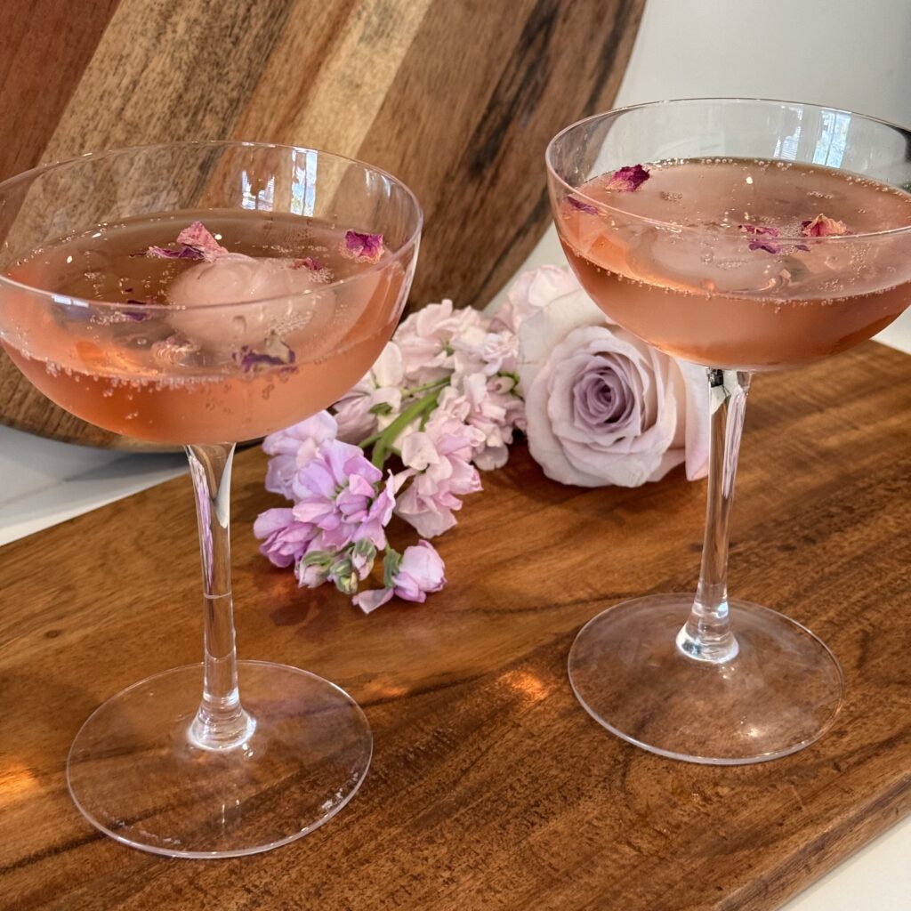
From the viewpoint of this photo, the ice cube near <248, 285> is forty-six centimetres away.
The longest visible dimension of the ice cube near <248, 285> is three centimetres.
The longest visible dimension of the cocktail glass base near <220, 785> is eight centimetres.
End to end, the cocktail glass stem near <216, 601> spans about eight centimetres.
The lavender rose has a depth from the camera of sixty-two centimetres.
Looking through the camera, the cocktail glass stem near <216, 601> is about fifty-two centimetres away.
